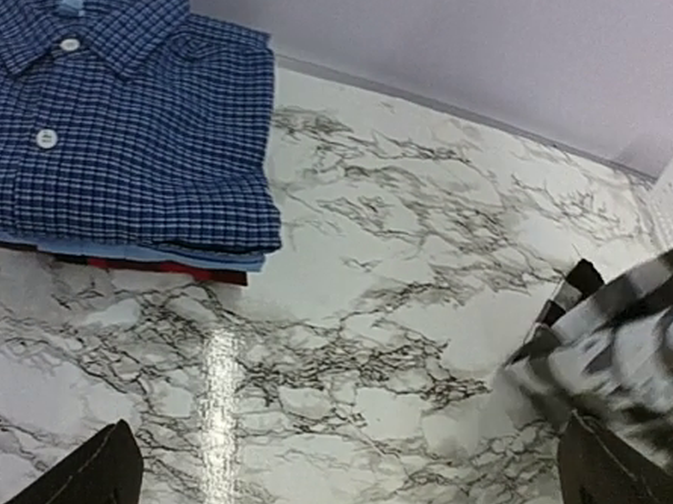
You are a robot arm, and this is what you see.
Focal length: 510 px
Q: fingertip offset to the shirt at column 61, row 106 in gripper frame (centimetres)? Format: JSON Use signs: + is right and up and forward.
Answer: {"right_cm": -17.8, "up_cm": 1.9, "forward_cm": 21.5}
